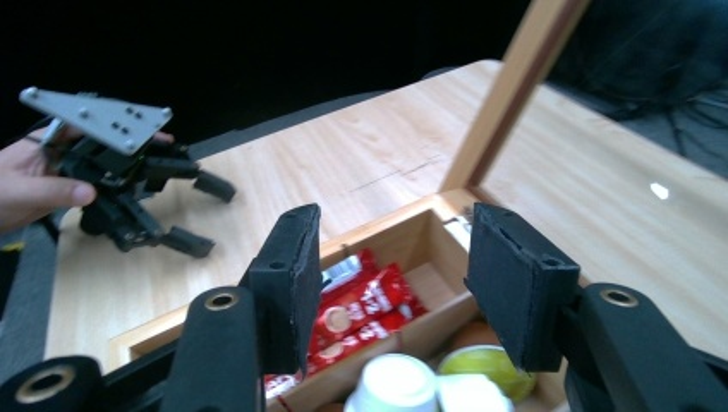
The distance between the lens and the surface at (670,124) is 1.42 meters.
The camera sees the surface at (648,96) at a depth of 1.37 meters.
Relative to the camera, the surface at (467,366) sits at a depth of 0.20 meters.
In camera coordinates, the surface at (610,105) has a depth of 1.48 meters.
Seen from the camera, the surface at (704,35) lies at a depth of 1.23 meters.
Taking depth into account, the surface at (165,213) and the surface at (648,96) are 1.65 meters apart.
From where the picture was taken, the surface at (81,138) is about 0.28 meters away.
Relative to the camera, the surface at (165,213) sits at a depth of 0.40 meters.
